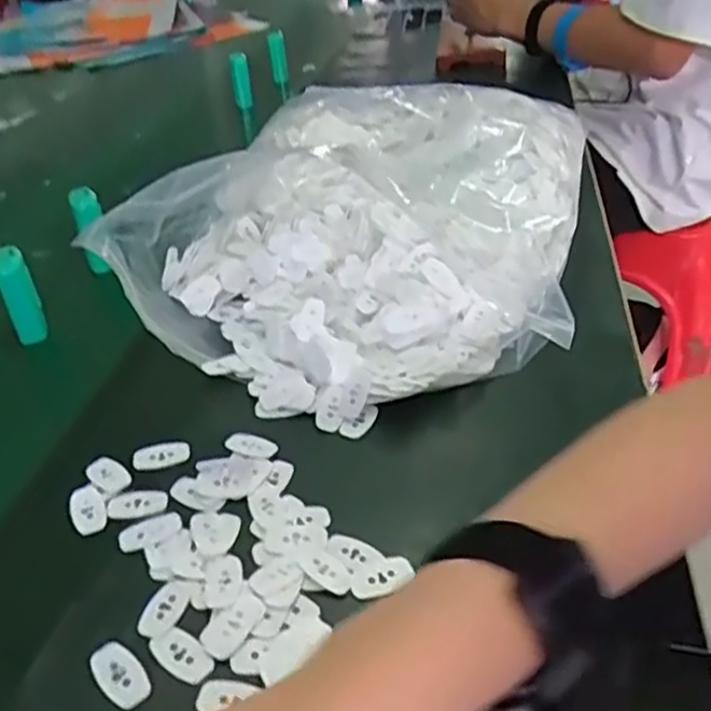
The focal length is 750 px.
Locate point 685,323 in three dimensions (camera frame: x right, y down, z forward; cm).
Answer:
(50.7, -4.9, 115.7)

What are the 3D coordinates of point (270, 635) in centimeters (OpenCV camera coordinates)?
(-3.7, 12.3, 33.0)

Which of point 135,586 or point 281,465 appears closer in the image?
point 135,586

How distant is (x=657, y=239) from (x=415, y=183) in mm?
649

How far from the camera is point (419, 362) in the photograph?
1.536 feet

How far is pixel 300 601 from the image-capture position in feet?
1.135

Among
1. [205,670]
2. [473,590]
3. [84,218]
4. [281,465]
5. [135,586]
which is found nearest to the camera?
[473,590]

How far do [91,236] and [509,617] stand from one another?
0.369 metres

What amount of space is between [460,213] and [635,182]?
62.0 cm

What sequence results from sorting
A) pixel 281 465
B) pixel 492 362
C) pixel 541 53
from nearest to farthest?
pixel 281 465, pixel 492 362, pixel 541 53

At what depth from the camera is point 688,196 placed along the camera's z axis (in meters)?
1.062

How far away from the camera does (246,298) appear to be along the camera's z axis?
1.807ft

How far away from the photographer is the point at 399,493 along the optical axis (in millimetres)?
447

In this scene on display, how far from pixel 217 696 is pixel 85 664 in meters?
0.059

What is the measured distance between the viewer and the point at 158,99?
132.6 centimetres

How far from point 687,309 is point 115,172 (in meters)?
1.001

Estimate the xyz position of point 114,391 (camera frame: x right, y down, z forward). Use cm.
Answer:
(-14.4, 2.2, 45.0)

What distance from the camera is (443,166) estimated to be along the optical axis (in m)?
0.666

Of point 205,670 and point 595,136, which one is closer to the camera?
point 205,670

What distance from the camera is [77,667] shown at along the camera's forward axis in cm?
31.8

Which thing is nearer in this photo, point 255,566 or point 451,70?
point 255,566

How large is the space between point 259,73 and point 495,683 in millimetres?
1007

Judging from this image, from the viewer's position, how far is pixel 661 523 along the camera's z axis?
0.325m
